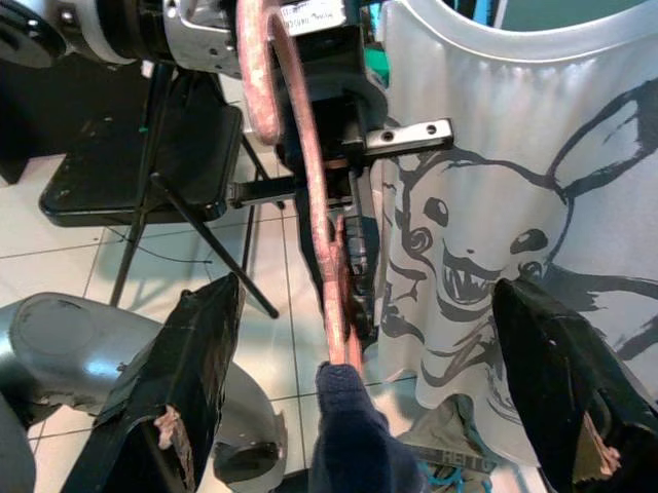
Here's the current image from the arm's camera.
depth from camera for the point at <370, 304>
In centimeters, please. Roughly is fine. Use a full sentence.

From the viewpoint of this photo, the point at <370, 304> is 17 cm away.

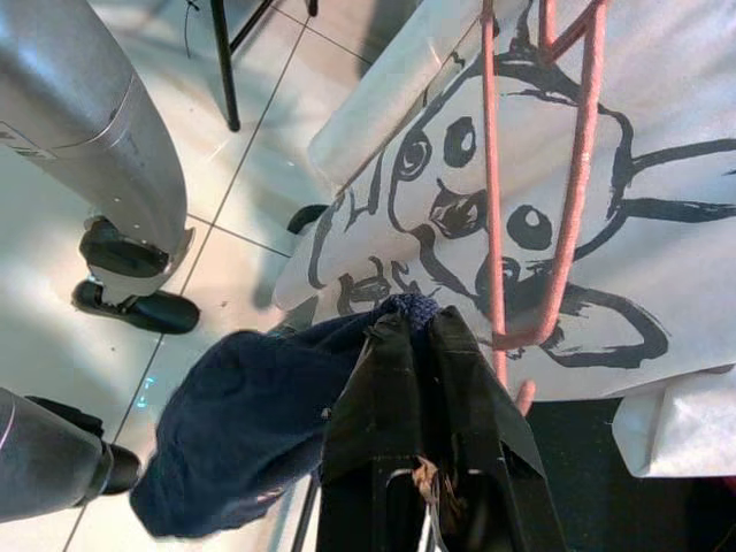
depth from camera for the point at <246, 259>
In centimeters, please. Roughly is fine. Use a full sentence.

From the viewpoint of this photo, the point at <246, 259> is 85 cm away.

